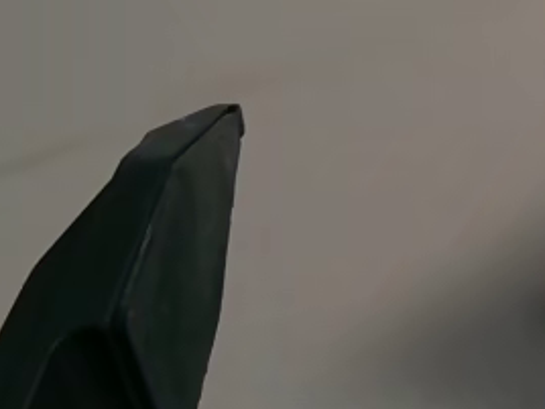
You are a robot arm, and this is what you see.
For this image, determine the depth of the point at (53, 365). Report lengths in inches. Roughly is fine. 3 in
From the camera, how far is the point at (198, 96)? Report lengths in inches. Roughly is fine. 18 in
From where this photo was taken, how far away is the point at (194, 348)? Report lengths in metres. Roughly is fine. 0.10 m
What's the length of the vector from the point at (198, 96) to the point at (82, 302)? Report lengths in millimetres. 383 mm
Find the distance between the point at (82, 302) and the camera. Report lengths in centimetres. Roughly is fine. 8 cm
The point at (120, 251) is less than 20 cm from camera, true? yes
